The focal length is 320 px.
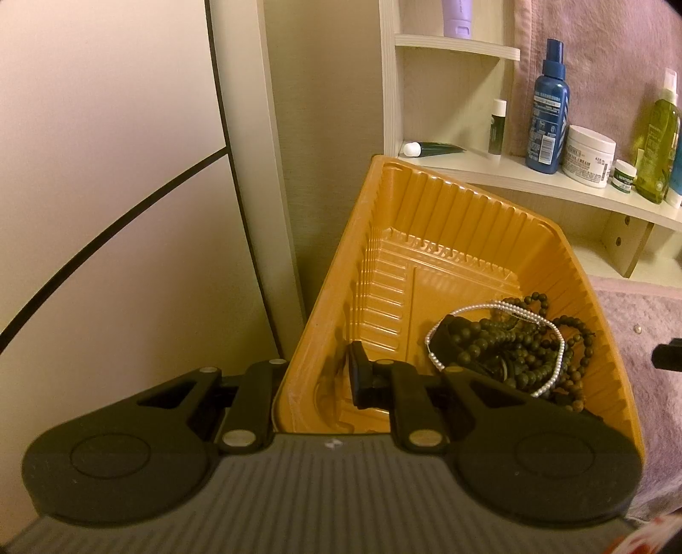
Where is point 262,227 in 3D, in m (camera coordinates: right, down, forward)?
(-0.110, -0.065, 0.471)

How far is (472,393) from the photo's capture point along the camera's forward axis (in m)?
0.073

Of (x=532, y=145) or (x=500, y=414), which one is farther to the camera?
(x=532, y=145)

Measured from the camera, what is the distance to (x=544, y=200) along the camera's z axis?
35.6 centimetres

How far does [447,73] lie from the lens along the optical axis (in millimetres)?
305

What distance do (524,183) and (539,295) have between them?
0.118 m

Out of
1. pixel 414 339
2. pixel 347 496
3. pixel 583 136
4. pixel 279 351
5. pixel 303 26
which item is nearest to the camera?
pixel 347 496

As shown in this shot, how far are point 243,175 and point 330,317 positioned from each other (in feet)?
1.143

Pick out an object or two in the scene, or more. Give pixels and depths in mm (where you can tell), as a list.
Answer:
- pink cloth (640, 324)
- orange plastic tray (384, 239): 296 mm
- white cream jar (590, 156): 245 mm
- green bottle (659, 149)
- blue spray bottle (548, 111): 245 mm
- pale shelf (554, 183): 267 mm

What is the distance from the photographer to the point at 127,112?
22.2 centimetres

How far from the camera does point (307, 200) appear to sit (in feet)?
1.579

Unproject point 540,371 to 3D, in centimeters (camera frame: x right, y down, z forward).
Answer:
(13.2, 6.5, 16.3)

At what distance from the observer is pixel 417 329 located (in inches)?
8.95

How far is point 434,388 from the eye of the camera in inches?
3.33

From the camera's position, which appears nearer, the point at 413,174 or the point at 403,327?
the point at 403,327

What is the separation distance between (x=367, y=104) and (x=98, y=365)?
0.428 metres

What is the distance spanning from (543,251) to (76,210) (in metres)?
0.441

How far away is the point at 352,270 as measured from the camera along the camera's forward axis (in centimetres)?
15.9
